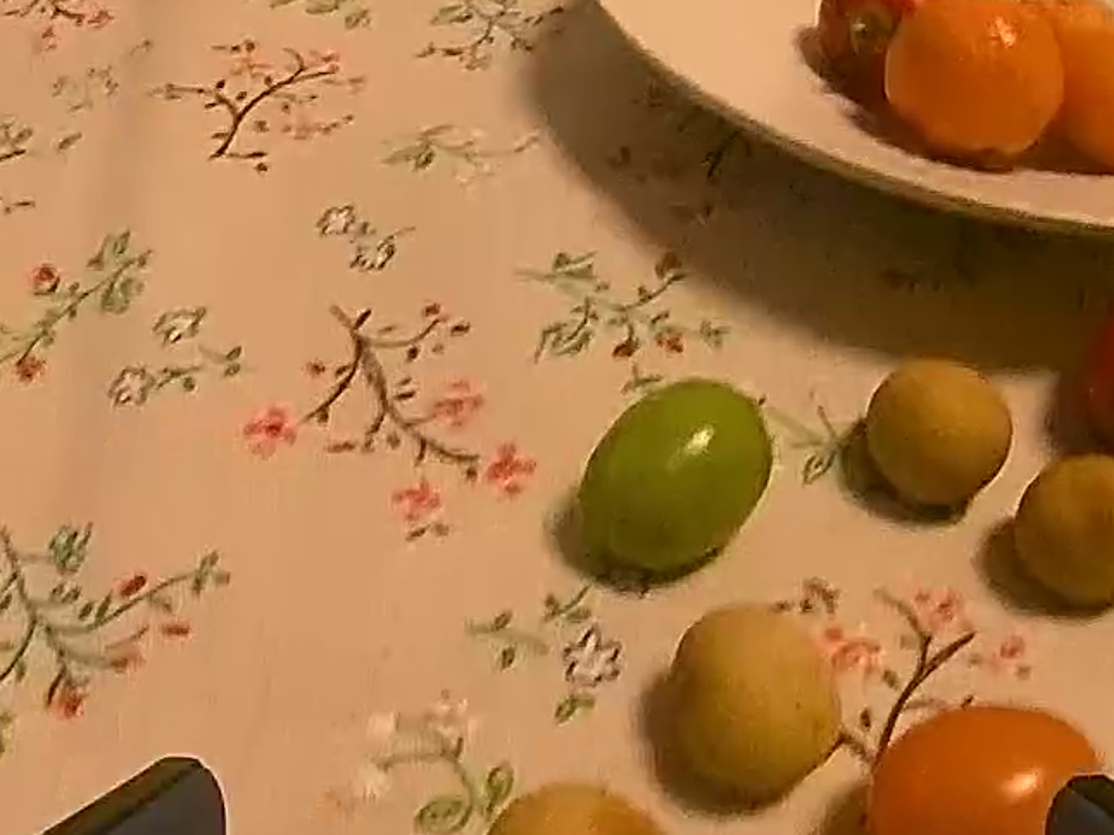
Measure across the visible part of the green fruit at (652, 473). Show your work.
Actual span ≈ 2.8 cm
Endpoints: (600, 442), (742, 527)
Apparent span = sqrt((742 - 600)^2 + (527 - 442)^2) = 165 px
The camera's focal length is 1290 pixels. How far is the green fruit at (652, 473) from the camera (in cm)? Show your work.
Distance from the camera = focal length * actual span / apparent span = 1290 * 2.8 / 165 = 21.9 cm
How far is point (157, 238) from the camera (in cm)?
26.8
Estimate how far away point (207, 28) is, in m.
0.331
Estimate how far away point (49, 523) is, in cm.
21.5
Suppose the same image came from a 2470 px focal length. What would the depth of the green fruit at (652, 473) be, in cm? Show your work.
Distance from the camera = focal length * actual span / apparent span = 2470 * 2.8 / 165 = 41.9 cm
